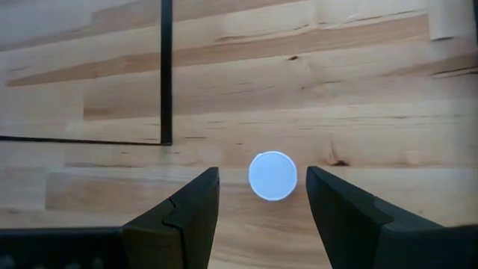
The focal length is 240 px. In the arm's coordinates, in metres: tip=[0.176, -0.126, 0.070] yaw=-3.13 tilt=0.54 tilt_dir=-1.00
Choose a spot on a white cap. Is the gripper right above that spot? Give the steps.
White cap: pixel (272, 170)
Where the gripper would land: (275, 173)
Gap right in the image ≈ -0.001 m
Gap up in the image ≈ 0.001 m
Image right, in the arm's axes = (cos(yaw), sin(yaw)) = (cos(-3.13), sin(-3.13)) = (-1.000, -0.012)
Image up, in the arm's axes = (-sin(yaw), cos(yaw)) = (0.012, -1.000)
Move = gap right · image right + gap up · image up = -0.001 · (-1.000, -0.012) + 0.001 · (0.012, -1.000) = (0.001, -0.001) m
Goal = tip + move = (0.176, -0.126) + (0.001, -0.001) = (0.177, -0.127) m
Length of the move = √(0.001² + (-0.001)²) = 0.001 m
Lined up (within 0.02 m)? 0.001 < 0.02, so yes
